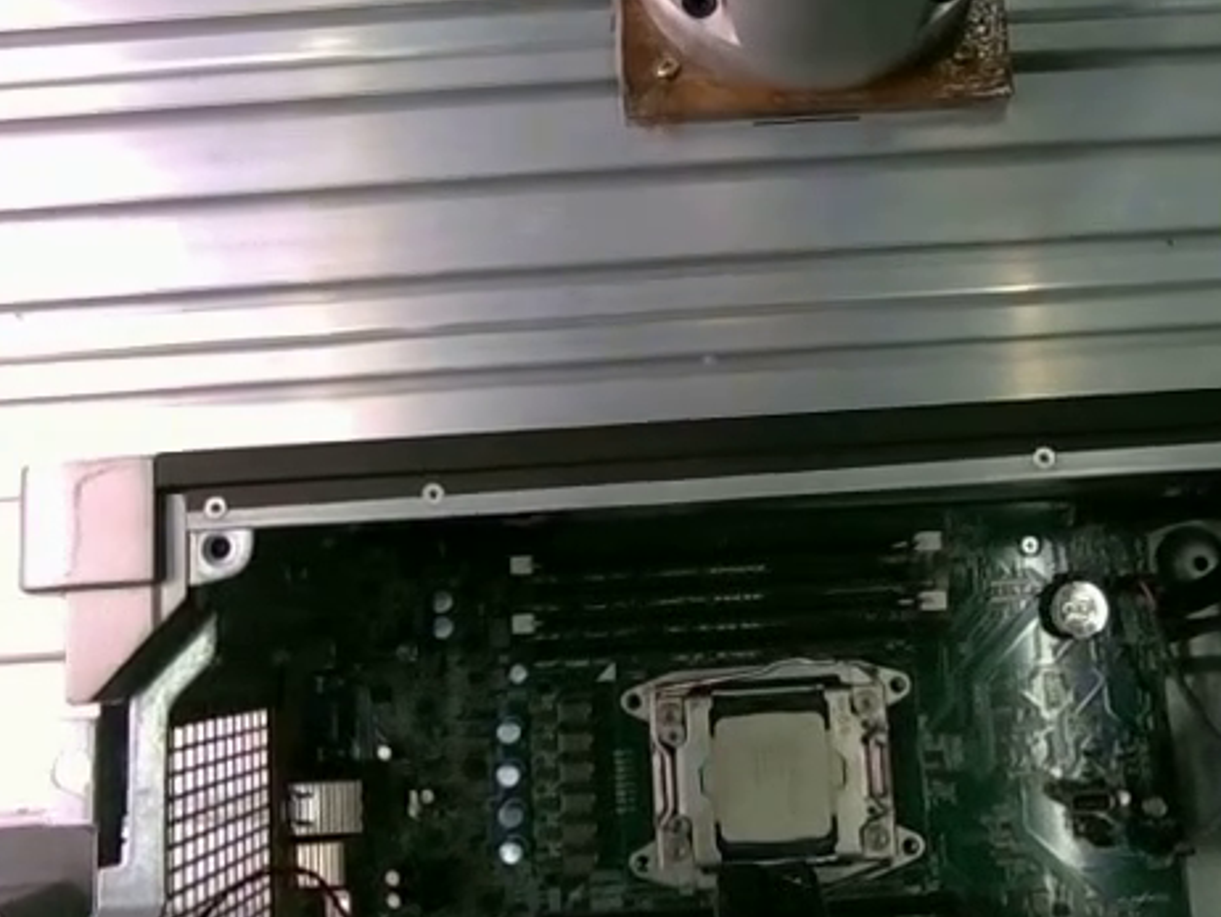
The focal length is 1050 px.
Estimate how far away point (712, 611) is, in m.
0.377
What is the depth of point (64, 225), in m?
0.430
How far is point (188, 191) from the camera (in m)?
0.431
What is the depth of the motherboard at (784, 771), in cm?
36.1
